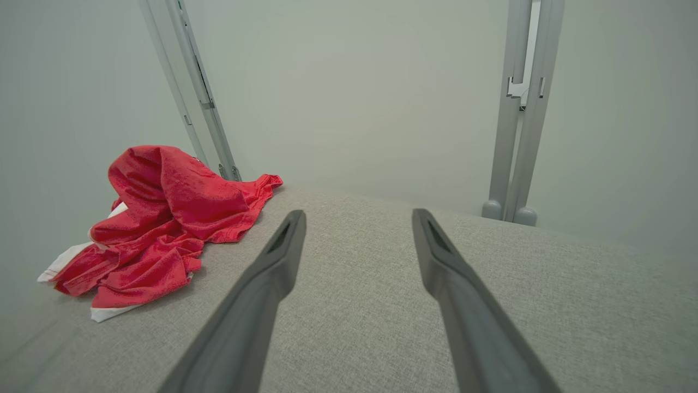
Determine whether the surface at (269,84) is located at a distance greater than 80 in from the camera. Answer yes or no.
no
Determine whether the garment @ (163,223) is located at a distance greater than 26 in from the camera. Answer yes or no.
no
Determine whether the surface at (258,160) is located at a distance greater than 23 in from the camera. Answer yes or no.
yes
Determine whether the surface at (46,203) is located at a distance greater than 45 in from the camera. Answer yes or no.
no
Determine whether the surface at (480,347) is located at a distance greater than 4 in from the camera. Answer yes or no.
no
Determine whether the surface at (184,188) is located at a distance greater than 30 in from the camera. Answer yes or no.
no
